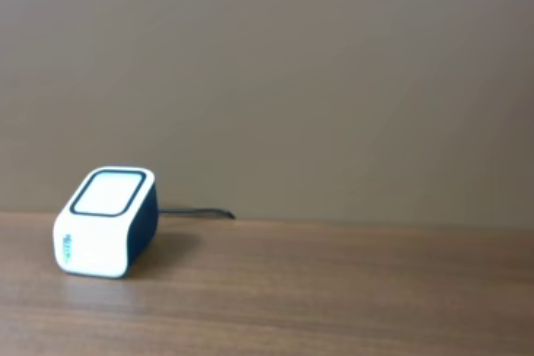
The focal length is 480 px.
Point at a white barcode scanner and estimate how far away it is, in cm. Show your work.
Location: (107, 221)
Edge pixels: (56, 221), (156, 221)
Span in pixels = 156 − 56 = 100 px
Actual span ≈ 11.1 cm
Depth = focal length × actual span ÷ span in pixels = 480 × 11.1 ÷ 100 = 53.3 cm
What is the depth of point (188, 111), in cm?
59.1
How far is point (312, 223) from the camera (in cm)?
61.9
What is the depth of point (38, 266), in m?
0.548
